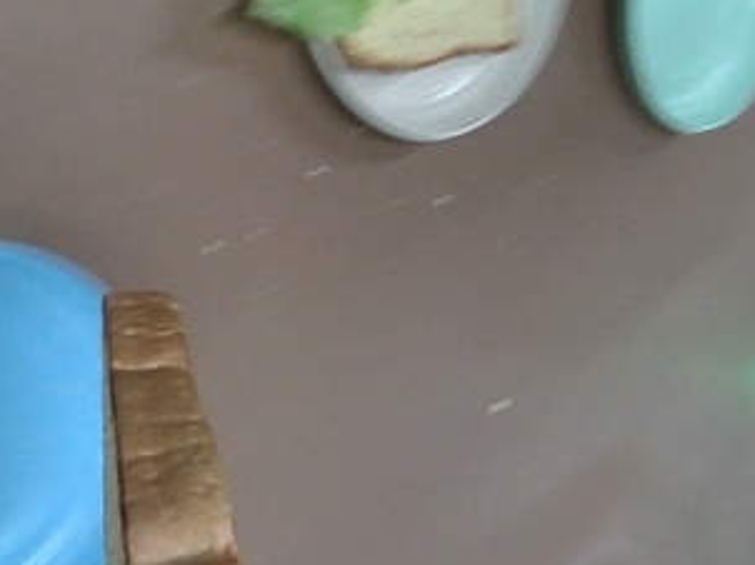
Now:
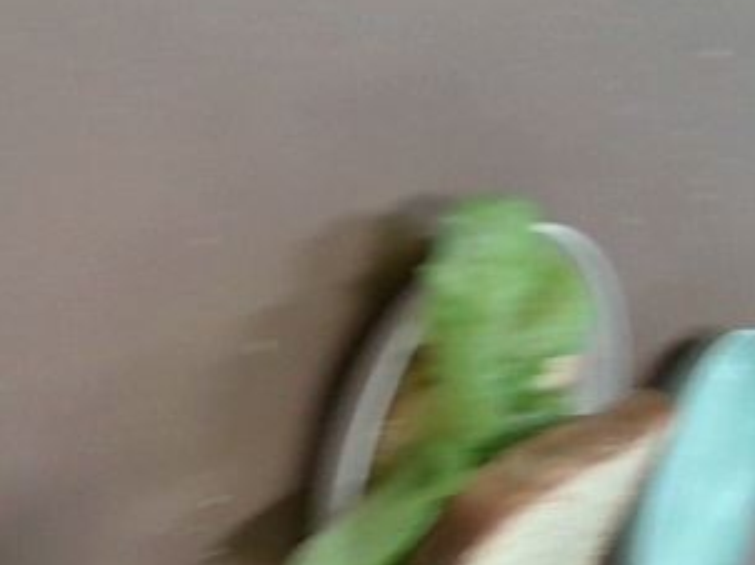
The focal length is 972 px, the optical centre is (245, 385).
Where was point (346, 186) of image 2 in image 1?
out of view
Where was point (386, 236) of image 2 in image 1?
out of view
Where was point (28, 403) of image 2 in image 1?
out of view
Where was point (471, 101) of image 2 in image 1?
out of view
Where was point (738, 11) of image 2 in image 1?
out of view
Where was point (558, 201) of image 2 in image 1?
out of view
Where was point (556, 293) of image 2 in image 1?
out of view
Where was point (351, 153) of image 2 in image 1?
out of view
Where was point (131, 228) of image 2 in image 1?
out of view
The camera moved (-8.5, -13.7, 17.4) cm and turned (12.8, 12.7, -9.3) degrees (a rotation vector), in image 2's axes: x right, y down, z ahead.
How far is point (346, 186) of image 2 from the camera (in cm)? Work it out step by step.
Same point in image 1: out of view, so can't triangulate
Depth: about 32.2 cm
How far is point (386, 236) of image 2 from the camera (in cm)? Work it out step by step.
Same point in image 1: out of view, so can't triangulate
Depth: about 34.4 cm
